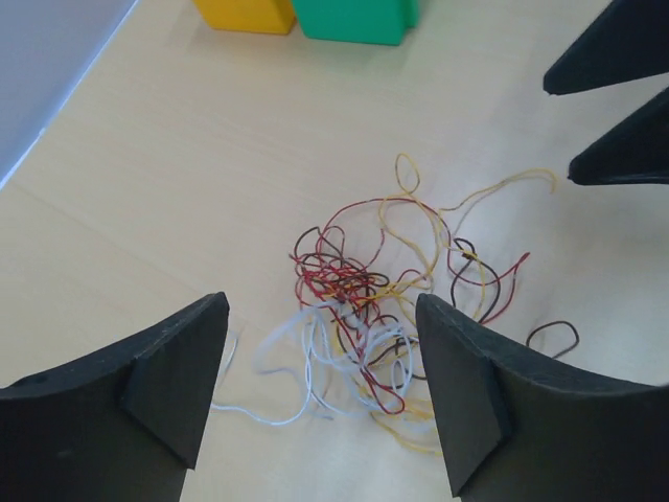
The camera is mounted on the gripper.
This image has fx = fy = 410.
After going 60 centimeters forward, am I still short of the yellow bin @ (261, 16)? No.
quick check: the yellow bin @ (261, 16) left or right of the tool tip left
